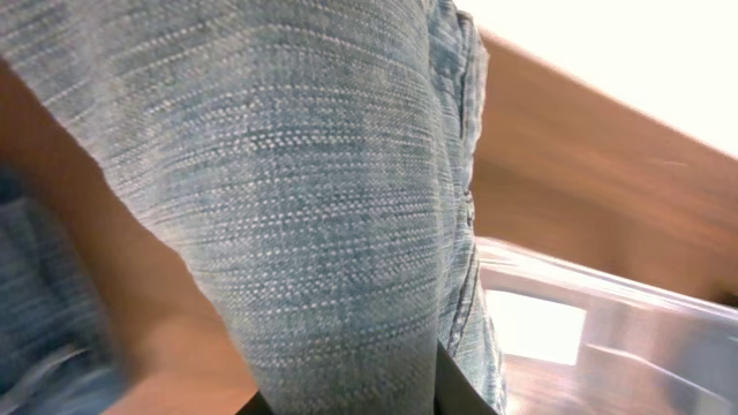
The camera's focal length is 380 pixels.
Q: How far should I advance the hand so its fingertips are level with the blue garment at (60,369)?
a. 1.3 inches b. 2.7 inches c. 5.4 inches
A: c
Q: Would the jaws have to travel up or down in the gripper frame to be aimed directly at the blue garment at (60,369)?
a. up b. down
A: b
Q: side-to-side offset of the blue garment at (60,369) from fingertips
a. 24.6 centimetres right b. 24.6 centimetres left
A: b
